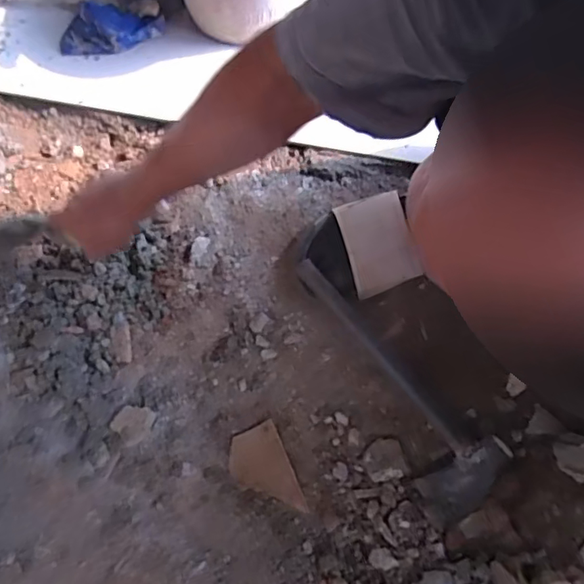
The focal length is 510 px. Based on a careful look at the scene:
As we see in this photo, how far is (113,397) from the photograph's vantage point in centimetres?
55.6

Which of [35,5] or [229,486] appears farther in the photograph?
[35,5]

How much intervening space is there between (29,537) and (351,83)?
505 millimetres

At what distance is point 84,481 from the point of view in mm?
528

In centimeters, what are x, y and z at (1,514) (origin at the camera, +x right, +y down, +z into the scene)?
(-28.4, 21.2, 51.3)

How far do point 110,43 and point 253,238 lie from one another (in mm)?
362

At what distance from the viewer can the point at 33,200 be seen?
0.643 m

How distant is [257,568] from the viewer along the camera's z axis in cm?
51.9

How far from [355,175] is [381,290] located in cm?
16.2

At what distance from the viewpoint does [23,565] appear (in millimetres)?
503

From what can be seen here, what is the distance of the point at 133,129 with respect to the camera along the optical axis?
0.680 meters

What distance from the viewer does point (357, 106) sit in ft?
0.969

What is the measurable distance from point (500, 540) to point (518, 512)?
1.40 inches

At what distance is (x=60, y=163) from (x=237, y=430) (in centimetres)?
43.0

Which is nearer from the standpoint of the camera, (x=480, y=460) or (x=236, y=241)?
(x=480, y=460)

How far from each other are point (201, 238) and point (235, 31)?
311mm

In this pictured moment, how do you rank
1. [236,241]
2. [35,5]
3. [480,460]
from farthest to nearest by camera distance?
[35,5]
[236,241]
[480,460]

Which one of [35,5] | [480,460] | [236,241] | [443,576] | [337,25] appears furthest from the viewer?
[35,5]

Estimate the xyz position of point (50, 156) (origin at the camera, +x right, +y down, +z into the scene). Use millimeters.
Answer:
(-341, -191, 678)

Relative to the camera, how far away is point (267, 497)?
542 millimetres

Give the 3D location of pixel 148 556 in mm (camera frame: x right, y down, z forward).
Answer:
(-139, 245, 518)

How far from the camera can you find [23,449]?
531 mm
